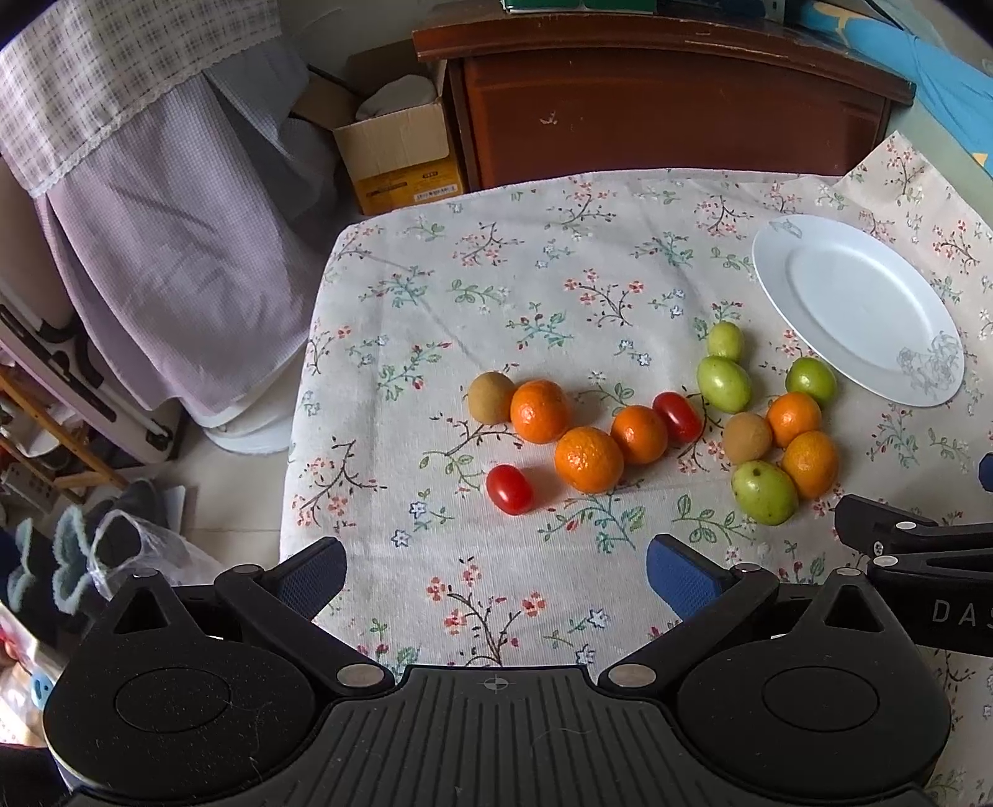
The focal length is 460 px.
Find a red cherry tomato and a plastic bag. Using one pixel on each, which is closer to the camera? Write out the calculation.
Red cherry tomato: at (508, 488), depth ~ 21.6 cm
Plastic bag: at (167, 553), depth ~ 43.3 cm
Comparison: 21.6 < 43.3
Answer: red cherry tomato
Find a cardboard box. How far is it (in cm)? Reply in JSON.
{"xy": [401, 161], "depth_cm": 45.3}
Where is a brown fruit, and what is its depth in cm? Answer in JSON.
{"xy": [746, 432], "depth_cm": 20.9}
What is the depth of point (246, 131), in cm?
34.3
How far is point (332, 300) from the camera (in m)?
0.326
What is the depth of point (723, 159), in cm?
35.2
